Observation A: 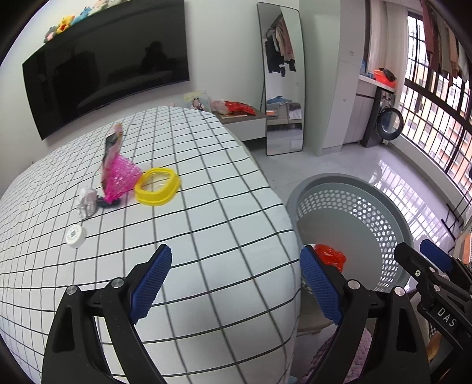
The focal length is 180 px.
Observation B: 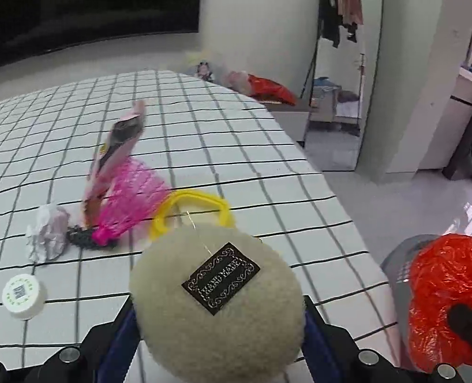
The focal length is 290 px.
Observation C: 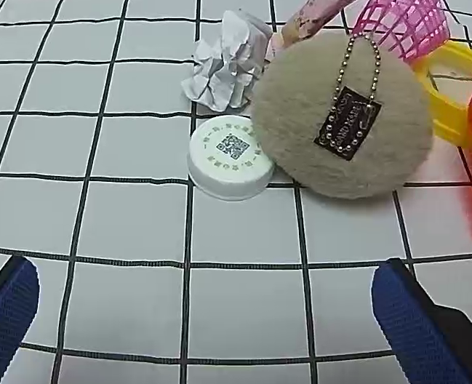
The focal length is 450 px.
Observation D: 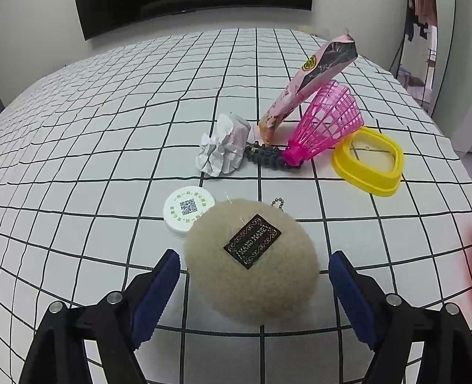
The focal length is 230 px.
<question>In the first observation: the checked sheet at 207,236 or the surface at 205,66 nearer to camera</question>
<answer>The checked sheet at 207,236.</answer>
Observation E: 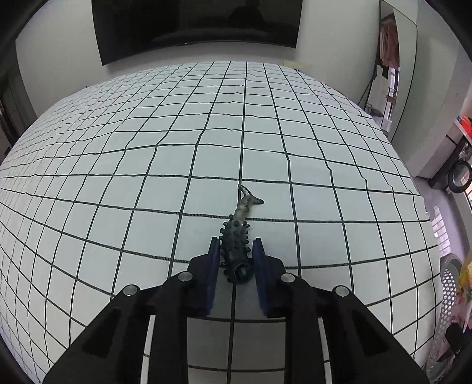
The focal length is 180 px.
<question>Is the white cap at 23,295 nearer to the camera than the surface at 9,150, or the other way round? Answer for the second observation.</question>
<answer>The white cap at 23,295.</answer>
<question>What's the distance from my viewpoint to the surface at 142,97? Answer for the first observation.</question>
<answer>43.2 inches.</answer>
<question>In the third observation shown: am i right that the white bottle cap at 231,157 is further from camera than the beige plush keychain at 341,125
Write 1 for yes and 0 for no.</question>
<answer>1</answer>
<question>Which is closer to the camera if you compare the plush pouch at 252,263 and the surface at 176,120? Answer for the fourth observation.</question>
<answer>The plush pouch at 252,263.</answer>
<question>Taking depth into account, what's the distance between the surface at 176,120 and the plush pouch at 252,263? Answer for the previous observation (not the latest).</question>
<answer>7.4 inches.</answer>
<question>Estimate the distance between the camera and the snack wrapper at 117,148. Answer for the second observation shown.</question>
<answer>7.8 inches.</answer>
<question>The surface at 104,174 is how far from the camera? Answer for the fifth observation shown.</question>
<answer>6.6 inches.</answer>
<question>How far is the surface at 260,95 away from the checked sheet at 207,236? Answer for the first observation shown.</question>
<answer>62.8 inches.</answer>
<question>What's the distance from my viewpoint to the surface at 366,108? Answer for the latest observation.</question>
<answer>38.9 inches.</answer>
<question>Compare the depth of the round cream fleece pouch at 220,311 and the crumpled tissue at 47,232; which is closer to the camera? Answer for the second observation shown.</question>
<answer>The round cream fleece pouch.</answer>
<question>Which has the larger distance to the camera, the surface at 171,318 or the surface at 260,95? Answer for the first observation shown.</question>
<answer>The surface at 260,95.</answer>
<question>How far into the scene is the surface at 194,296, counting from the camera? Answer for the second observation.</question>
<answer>3.7 inches.</answer>
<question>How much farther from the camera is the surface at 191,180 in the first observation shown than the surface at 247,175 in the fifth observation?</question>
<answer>4.5 inches.</answer>
